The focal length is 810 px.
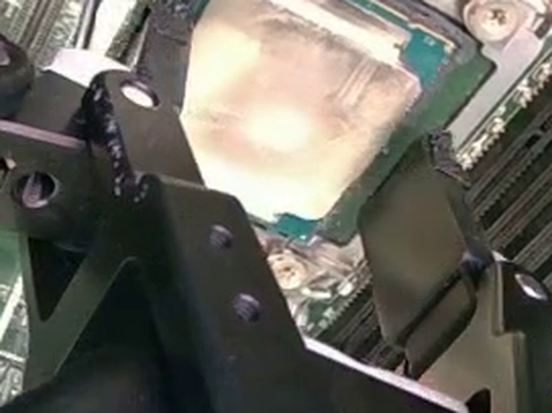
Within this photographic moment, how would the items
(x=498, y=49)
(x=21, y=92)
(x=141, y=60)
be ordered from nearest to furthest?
(x=21, y=92)
(x=141, y=60)
(x=498, y=49)

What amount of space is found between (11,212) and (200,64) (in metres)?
0.053

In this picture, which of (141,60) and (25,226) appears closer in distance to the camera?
(25,226)

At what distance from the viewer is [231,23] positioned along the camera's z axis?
0.139 metres

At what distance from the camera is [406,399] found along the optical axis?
3.60 inches

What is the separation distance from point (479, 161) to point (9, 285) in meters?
0.109

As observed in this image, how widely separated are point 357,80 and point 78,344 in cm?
7.5

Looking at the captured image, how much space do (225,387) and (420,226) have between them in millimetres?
76

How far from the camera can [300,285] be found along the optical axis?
0.181 metres

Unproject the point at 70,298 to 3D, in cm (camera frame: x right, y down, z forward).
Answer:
(-2.6, 1.1, 10.1)

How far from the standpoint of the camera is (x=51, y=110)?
0.108 m

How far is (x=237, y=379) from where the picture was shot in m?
0.070

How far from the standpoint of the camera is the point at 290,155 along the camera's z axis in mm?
155

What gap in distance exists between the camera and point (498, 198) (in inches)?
6.79

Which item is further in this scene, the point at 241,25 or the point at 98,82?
the point at 241,25

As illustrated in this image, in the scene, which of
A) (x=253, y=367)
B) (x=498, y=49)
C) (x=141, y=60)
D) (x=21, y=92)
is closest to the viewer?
(x=253, y=367)

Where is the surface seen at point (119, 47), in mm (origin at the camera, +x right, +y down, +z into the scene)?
(-29, -30, 148)

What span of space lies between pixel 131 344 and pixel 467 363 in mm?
49

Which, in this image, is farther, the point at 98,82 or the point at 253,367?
the point at 98,82

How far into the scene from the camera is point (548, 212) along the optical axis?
17.6 centimetres

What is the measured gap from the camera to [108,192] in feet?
0.329

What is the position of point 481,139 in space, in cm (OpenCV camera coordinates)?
(4.1, -1.4, 16.5)

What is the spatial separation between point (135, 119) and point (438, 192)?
0.186 ft
